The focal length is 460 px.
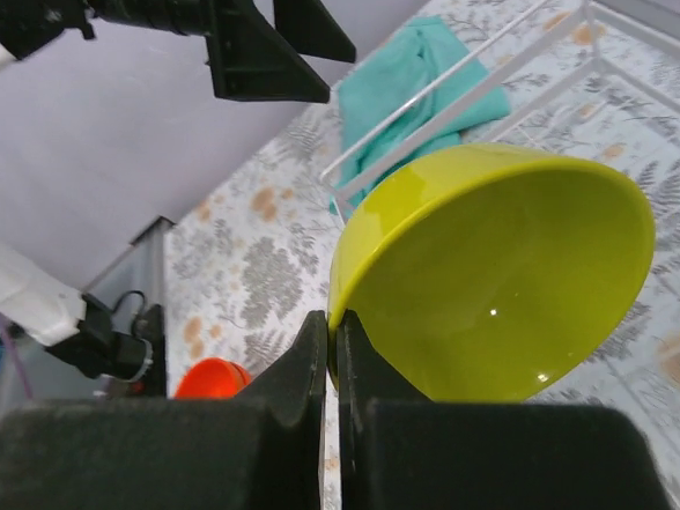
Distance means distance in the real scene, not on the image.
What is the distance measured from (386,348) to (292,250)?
0.436 metres

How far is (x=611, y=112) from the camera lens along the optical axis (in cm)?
42.2

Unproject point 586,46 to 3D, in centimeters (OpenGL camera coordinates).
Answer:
(25.9, 21.8, -47.4)

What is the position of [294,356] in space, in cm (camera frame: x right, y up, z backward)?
(-1.0, -2.3, -10.1)

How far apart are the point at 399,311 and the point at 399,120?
376 mm

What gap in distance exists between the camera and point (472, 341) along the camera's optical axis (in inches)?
7.46

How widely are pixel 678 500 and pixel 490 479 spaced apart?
0.342 meters

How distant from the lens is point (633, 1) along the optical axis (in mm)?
470

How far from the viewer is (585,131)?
42.9 centimetres

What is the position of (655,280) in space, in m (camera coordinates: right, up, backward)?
(0.237, -0.019, -0.338)

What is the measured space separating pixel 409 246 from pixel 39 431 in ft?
0.511

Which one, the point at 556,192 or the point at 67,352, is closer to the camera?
the point at 556,192

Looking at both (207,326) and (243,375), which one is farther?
(207,326)

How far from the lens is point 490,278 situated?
18.9cm

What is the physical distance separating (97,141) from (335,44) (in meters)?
0.522

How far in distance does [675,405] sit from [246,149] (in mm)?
718

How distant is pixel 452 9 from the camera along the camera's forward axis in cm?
64.2

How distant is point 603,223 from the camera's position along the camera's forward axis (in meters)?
0.149

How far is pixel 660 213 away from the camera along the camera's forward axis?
1.169 feet

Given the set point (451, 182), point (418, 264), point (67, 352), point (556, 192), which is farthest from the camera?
point (67, 352)

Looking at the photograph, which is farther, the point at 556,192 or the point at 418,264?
the point at 418,264

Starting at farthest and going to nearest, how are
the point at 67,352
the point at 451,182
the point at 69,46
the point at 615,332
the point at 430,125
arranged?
the point at 69,46
the point at 67,352
the point at 430,125
the point at 615,332
the point at 451,182

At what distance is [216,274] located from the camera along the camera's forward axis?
685 millimetres
